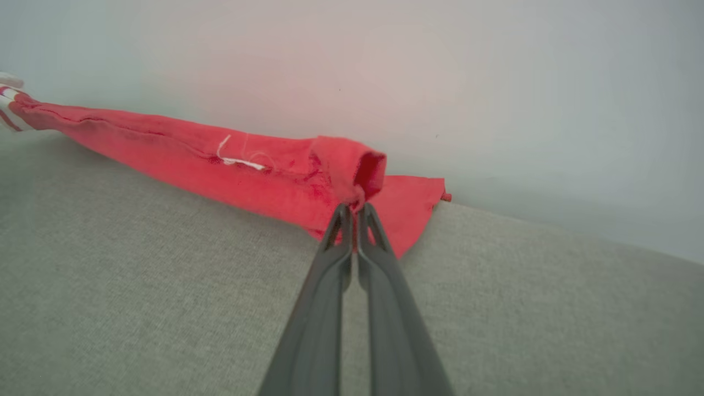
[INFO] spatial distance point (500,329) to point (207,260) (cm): 22
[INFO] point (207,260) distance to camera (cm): 21
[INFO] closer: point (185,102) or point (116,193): point (116,193)
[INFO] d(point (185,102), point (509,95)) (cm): 45
